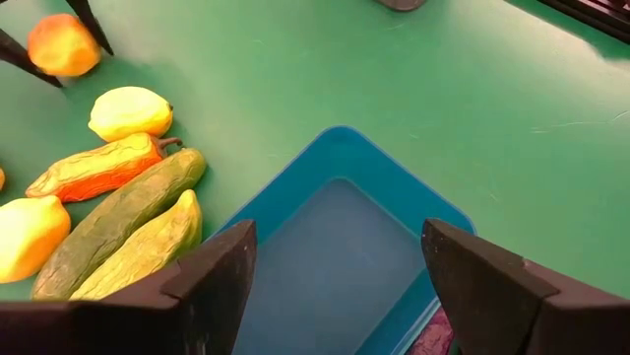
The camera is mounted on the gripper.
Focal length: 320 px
From the fingertips, the distance to the blue basket at x=335, y=246 comes to 16.5cm.
